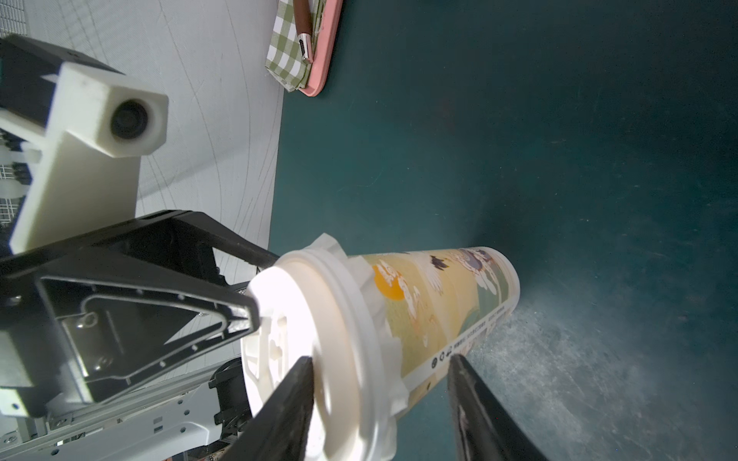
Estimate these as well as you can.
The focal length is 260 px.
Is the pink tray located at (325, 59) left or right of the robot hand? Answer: left
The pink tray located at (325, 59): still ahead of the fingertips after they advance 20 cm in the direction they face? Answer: yes
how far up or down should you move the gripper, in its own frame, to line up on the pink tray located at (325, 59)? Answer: 12.4 cm up
